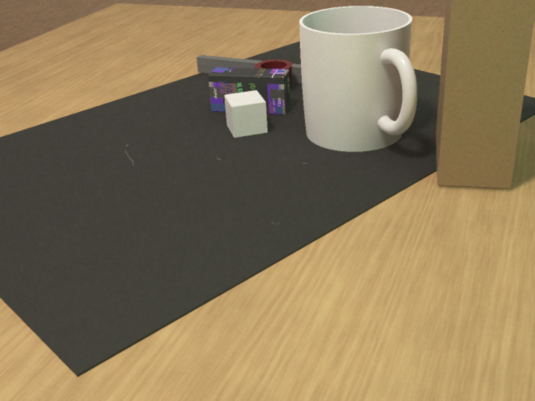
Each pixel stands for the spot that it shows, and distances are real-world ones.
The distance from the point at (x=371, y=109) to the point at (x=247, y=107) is 0.099 m.
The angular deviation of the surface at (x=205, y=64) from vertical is 0 degrees.
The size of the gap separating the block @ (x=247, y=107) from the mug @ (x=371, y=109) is 0.029 m.
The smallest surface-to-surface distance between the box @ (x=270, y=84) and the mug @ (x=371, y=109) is 0.028 m.
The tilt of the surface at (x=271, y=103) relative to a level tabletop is 90 degrees.
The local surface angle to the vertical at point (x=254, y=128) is 0 degrees.
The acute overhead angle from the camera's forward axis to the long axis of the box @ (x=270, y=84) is 74 degrees.
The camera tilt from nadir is 61 degrees.
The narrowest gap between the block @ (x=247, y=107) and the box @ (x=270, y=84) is 0.016 m.
